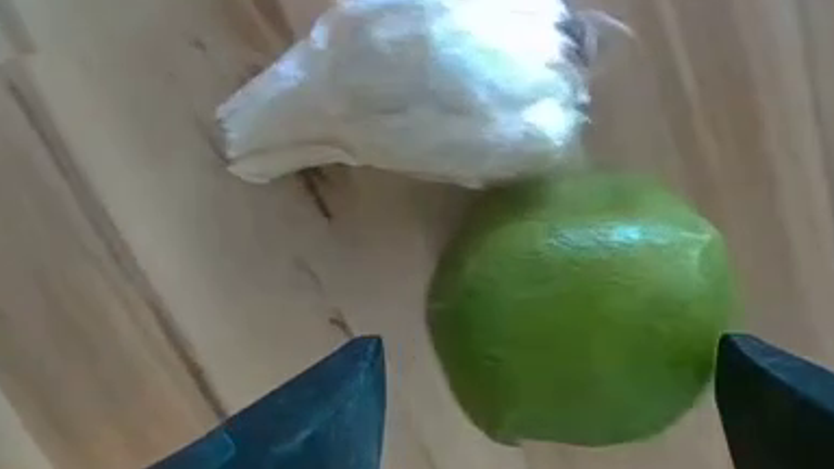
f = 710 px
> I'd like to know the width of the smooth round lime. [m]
0.049
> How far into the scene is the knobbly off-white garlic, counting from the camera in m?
0.095
